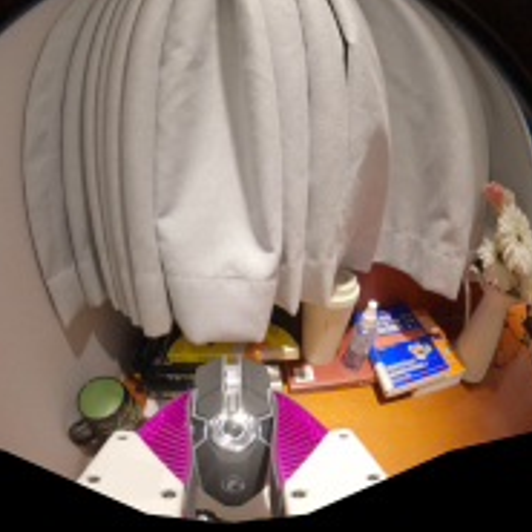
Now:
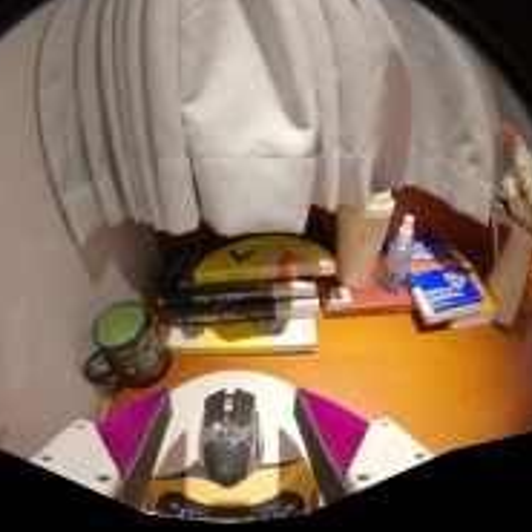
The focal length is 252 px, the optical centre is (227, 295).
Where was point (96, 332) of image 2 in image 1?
[80, 403]
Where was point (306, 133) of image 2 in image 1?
[269, 257]
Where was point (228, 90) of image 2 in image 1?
[201, 204]
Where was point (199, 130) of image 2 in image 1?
[172, 249]
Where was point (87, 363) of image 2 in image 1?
[72, 429]
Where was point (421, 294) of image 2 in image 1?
[383, 370]
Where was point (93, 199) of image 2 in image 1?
[76, 282]
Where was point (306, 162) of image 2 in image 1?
[267, 284]
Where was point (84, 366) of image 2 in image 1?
[70, 430]
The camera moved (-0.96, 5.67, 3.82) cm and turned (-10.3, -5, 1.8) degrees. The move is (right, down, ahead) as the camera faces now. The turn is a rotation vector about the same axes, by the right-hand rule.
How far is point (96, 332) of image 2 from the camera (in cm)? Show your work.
Match in image 1: (80, 403)
Lens distortion: too large to triangulate
Depth by eye ~ 29.4 cm
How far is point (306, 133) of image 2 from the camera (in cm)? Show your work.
Match in image 1: (269, 257)
Lens distortion: too large to triangulate
Depth by eye ~ 16.5 cm
